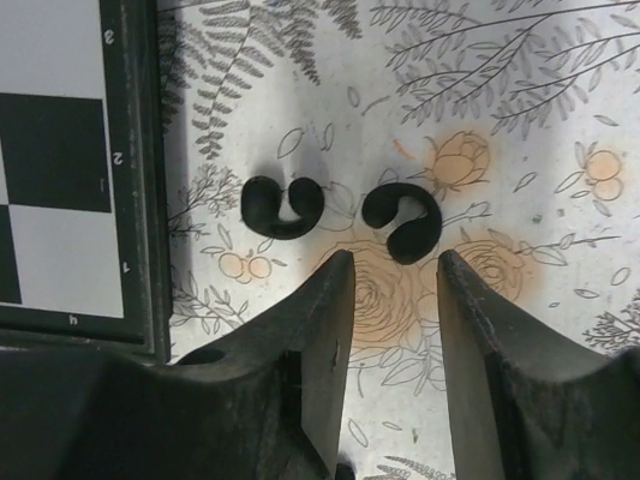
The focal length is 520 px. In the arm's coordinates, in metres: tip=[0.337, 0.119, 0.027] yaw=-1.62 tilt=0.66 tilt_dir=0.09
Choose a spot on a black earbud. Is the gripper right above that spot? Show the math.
Black earbud: pixel (259, 192)
Spot straight below the gripper: (403, 237)
Gap right in the image ≈ -0.044 m
Gap up in the image ≈ 0.017 m
Image right, in the arm's axes = (cos(yaw), sin(yaw)) = (cos(-1.62), sin(-1.62)) = (-0.049, -0.999)
Image up, in the arm's axes = (-sin(yaw), cos(yaw)) = (0.999, -0.049)
Move = gap right × image right + gap up × image up = -0.044 × (-0.049, -0.999) + 0.017 × (0.999, -0.049) = (0.019, 0.043) m
New position = tip + move = (0.337, 0.119) + (0.019, 0.043) = (0.356, 0.162) m
Distance to move = √(0.019² + 0.043²) = 0.047 m
Lined up (within 0.02 m)? 0.047 ≥ 0.02, so no
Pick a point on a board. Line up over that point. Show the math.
Board: pixel (27, 264)
Spot straight below the gripper: (403, 237)
Gap right in the image ≈ -0.122 m
Gap up in the image ≈ -0.007 m
Image right, in the arm's axes = (cos(yaw), sin(yaw)) = (cos(-1.62), sin(-1.62)) = (-0.049, -0.999)
Image up, in the arm's axes = (-sin(yaw), cos(yaw)) = (0.999, -0.049)
Move = gap right × image right + gap up × image up = -0.122 × (-0.049, -0.999) + (-0.007) × (0.999, -0.049) = (-0.001, 0.122) m
New position = tip + move = (0.337, 0.119) + (-0.001, 0.122) = (0.336, 0.241) m
Distance to move = √((-0.001)² + 0.122²) = 0.122 m
Already lined up (within 0.02 m)? 0.122 ≥ 0.02, so no
